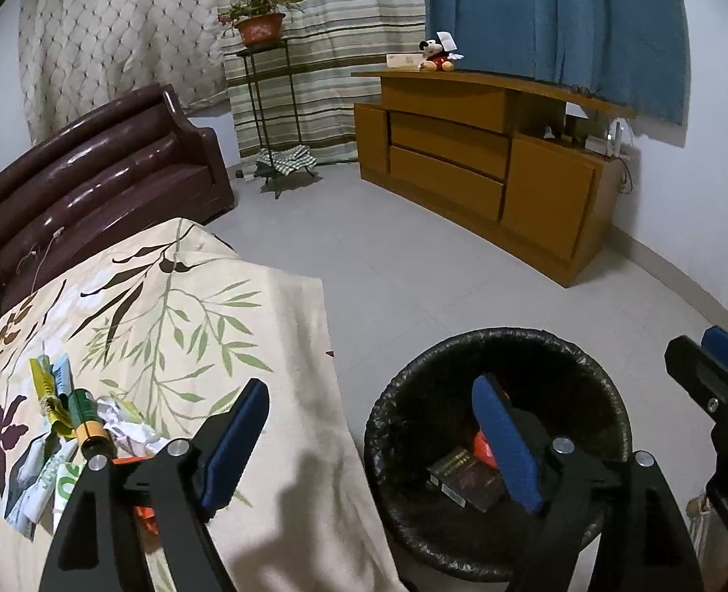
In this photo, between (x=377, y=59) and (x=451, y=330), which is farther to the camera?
(x=377, y=59)

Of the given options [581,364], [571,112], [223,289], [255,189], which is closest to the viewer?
[223,289]

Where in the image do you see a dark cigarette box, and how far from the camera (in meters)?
[463,477], 0.286 meters

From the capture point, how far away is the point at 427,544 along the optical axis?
0.587 ft

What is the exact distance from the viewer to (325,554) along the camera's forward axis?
99mm

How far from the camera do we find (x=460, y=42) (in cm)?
124.1

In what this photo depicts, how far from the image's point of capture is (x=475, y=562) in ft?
0.524

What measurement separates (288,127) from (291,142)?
0.339ft

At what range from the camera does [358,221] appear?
4.884ft

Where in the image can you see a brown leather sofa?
[88,182]

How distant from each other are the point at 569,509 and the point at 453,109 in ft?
4.153

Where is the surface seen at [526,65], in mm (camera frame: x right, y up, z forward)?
(765, 1104, 1050)

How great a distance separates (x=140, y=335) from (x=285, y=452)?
161mm

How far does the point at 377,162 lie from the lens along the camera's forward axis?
1637 millimetres

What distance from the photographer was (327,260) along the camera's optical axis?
4.200 feet

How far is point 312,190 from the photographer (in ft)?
5.994

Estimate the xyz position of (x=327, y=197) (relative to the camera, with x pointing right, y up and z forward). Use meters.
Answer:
(-0.210, 0.561, 1.732)

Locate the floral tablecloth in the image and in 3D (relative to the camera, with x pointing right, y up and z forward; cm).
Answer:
(186, 315), at (-13.7, -1.5, 21.5)

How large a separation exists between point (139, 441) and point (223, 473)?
3.89 inches

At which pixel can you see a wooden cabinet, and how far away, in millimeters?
(494, 171), 1051 millimeters

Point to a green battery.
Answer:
(83, 415)

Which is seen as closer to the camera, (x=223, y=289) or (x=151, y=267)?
(x=223, y=289)

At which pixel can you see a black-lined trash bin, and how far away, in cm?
(468,351), 31.3 cm
